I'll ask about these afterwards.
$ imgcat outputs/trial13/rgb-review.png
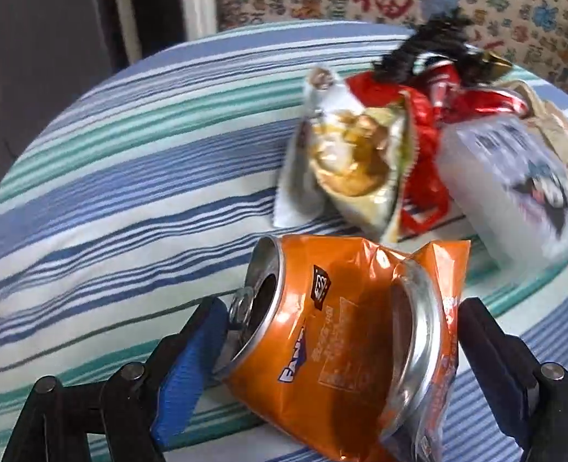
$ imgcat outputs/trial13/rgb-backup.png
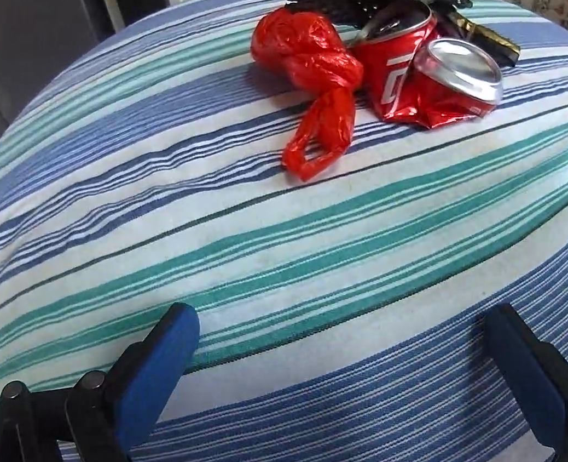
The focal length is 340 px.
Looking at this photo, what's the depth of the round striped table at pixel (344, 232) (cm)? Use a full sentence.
From the viewpoint of this photo, the round striped table at pixel (344, 232) is 12.9 cm away.
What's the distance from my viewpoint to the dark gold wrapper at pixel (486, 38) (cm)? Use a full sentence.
The z-distance from the camera to the dark gold wrapper at pixel (486, 38) is 16.7 cm.
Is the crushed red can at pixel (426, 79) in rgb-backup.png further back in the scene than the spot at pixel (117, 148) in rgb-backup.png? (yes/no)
No
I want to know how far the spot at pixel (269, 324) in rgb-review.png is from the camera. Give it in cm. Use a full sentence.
Measured from the camera, the spot at pixel (269, 324) in rgb-review.png is 9.0 cm away.
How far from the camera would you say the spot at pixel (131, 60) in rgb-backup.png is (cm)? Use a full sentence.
The distance between the camera and the spot at pixel (131, 60) in rgb-backup.png comes out to 25.0 cm.
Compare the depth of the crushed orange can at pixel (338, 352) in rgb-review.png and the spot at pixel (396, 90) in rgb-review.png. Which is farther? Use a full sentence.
Between the crushed orange can at pixel (338, 352) in rgb-review.png and the spot at pixel (396, 90) in rgb-review.png, the one lying at greater depth is the spot at pixel (396, 90) in rgb-review.png.
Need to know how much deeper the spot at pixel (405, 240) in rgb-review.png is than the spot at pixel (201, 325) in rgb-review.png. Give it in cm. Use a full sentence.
Relative to the spot at pixel (201, 325) in rgb-review.png, the spot at pixel (405, 240) in rgb-review.png is further back by 7.2 cm.
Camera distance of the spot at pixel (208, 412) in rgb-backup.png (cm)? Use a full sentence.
The camera sees the spot at pixel (208, 412) in rgb-backup.png at a depth of 10.0 cm.
